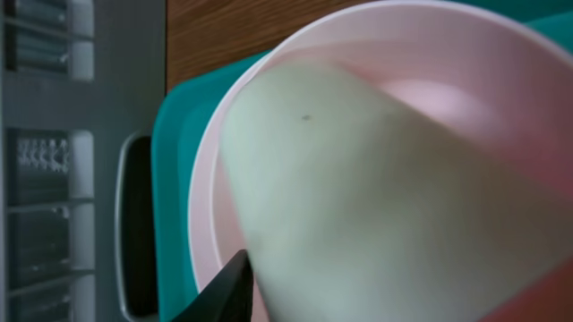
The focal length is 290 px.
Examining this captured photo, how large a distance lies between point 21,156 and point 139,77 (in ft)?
0.310

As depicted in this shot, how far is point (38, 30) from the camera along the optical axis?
0.185 m

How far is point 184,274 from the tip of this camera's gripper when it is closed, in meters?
0.166

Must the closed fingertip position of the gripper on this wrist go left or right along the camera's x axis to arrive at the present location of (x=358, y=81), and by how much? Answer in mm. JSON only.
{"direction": "right", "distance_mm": 33}

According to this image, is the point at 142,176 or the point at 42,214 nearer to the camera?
the point at 42,214

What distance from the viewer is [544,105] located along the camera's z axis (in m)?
0.093

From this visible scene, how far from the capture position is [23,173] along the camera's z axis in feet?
0.604

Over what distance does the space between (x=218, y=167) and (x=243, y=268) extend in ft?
0.343

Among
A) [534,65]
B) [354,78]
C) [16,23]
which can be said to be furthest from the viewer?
[16,23]

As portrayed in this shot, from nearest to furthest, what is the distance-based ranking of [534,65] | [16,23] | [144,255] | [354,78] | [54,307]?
[534,65]
[354,78]
[16,23]
[54,307]
[144,255]

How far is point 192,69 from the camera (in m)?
0.223

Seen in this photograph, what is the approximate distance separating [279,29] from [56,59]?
0.495 feet

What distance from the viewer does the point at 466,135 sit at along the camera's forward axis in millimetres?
110

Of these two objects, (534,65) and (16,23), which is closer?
(534,65)

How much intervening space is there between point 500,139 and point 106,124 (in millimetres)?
237

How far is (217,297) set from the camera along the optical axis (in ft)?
0.213

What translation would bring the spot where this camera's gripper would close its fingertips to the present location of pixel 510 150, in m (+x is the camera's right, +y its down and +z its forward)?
(0.080, -0.038, 0.007)

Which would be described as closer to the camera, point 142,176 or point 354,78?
point 354,78

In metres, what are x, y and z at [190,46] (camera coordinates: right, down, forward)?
(-0.073, -0.088, 0.225)

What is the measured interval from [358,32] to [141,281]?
0.247 metres

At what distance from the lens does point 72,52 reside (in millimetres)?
197

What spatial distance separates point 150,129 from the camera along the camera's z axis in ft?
0.781

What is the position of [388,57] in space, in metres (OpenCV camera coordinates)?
(0.044, -0.043, 0.122)

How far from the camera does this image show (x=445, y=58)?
0.110m

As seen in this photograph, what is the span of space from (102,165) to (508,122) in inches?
9.54

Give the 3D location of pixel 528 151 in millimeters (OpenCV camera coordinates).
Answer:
(84, -3, 98)

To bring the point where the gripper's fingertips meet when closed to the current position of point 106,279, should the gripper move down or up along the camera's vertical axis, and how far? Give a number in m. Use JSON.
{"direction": "down", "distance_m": 0.056}
